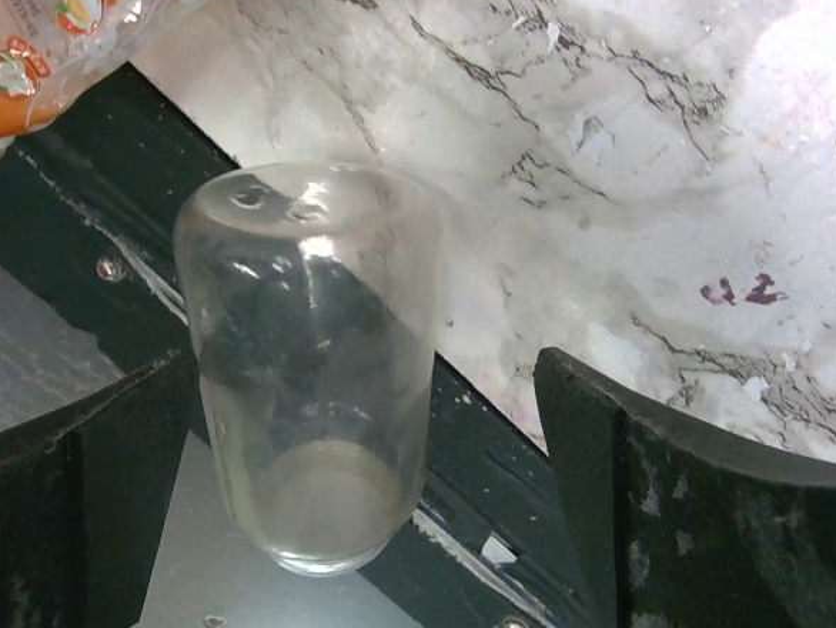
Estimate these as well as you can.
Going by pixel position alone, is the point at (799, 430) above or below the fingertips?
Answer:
In the picture, the point at (799, 430) is below the fingertips.
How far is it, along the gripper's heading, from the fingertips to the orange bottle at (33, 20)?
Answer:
Still 6 cm.
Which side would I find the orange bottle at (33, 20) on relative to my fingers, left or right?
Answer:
Left, no doubt.
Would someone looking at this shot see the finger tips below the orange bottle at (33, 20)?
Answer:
Yes.
